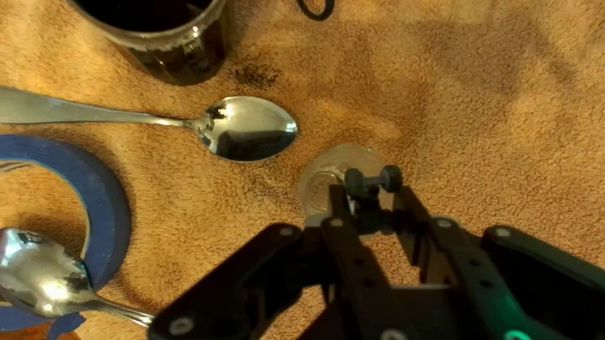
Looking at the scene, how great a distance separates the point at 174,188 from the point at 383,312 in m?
0.183

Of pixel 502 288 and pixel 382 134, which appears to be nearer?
pixel 502 288

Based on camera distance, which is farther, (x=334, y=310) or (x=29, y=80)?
(x=29, y=80)

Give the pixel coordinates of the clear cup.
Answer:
[321, 182]

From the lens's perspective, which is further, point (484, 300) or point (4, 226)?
point (4, 226)

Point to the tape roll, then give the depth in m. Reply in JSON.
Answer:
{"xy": [101, 194], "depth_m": 0.199}

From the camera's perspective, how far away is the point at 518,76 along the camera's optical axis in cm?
26.6

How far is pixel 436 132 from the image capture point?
25.4 centimetres

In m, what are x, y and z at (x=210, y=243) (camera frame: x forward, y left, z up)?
(0.228, 0.062, -0.048)

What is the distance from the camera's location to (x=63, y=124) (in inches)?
8.70

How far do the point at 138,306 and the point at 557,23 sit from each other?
37.0 centimetres

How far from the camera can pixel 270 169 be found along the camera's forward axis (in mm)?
235

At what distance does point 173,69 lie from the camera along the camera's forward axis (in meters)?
0.187

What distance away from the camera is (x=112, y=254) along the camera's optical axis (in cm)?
20.0

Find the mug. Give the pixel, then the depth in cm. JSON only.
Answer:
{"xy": [188, 54], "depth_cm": 17.3}

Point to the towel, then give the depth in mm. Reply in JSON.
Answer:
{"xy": [472, 156], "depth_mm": 256}

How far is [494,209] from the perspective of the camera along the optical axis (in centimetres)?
25.6

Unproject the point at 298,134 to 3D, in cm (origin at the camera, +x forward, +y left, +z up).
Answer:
(23.8, 0.4, 2.5)

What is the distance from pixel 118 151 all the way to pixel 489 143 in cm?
26.1

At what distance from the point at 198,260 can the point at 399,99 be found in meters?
0.178

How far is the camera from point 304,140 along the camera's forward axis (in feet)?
0.782
